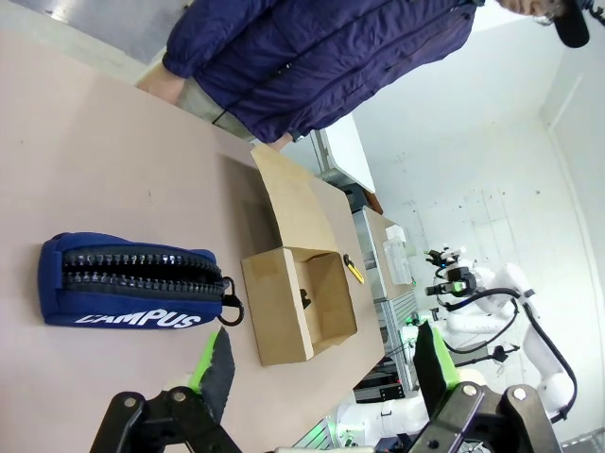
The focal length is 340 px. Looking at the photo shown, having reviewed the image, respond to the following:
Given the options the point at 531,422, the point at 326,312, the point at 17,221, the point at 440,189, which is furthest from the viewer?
the point at 440,189

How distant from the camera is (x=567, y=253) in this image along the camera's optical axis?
8.716ft

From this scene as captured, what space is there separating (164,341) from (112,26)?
5.365 ft

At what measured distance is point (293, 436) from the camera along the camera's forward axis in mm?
534

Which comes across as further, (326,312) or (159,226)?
(326,312)

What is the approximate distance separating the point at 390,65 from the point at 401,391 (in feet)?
6.132

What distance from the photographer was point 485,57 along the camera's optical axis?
6.694 ft

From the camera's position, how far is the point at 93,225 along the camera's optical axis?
0.335m

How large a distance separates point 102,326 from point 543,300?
3.581 metres

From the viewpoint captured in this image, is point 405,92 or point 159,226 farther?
point 405,92

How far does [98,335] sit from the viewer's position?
0.992 ft

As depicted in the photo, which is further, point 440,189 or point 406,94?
point 440,189

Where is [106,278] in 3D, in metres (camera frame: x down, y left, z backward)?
(0.038, 0.160, -0.243)

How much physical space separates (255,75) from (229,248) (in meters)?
0.345

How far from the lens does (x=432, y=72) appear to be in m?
2.172

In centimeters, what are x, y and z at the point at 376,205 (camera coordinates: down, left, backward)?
(-26.9, -73.4, -338.6)

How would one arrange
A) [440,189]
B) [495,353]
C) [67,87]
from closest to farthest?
[67,87]
[495,353]
[440,189]

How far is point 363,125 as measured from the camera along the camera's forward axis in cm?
274.6

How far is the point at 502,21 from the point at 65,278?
2.340m

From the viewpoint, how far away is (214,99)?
65.6 cm

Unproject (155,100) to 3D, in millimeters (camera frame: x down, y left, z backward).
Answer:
(-207, 233, -476)

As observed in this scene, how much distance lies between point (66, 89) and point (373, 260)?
1845mm

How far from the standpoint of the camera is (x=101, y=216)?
1.144 feet
